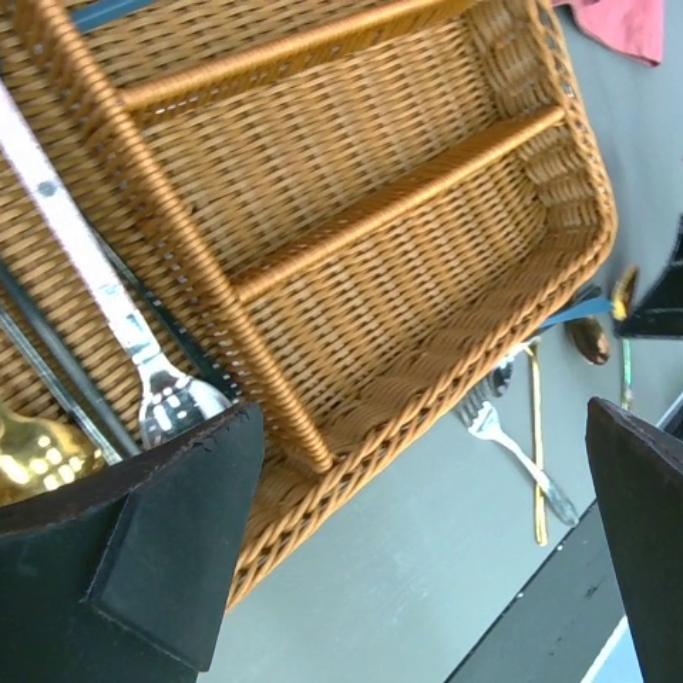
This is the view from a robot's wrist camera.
To be in line with the gold spoon at pixel <43, 454>, the fingertips should slide 0.15 meters to the left.
To line up with the wicker tray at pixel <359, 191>, the gripper must shift left.
Compared with the jaws, the silver spoon at pixel <178, 399> is off to the left.
Ignoring sideways offset, the silver spoon at pixel <178, 399> is ahead of the fingertips along the approach axis by 0.06 meters.
